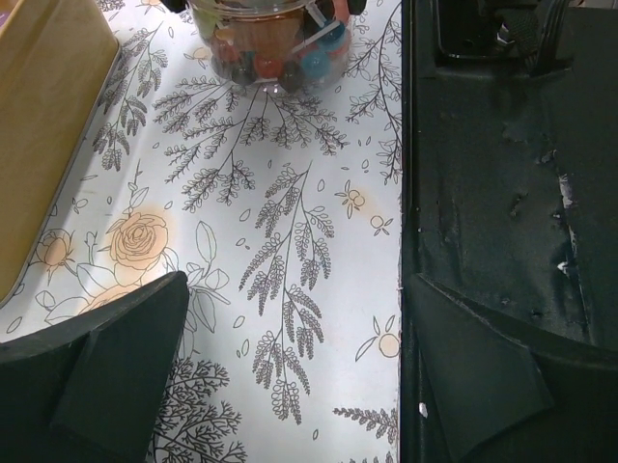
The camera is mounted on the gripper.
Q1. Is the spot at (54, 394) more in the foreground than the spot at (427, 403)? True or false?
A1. True.

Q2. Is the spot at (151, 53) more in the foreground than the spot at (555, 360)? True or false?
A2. False.

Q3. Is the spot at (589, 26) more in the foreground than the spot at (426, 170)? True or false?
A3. False.

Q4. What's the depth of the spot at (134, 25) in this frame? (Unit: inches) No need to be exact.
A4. 9

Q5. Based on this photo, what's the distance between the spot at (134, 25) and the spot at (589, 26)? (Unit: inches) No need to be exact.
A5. 10

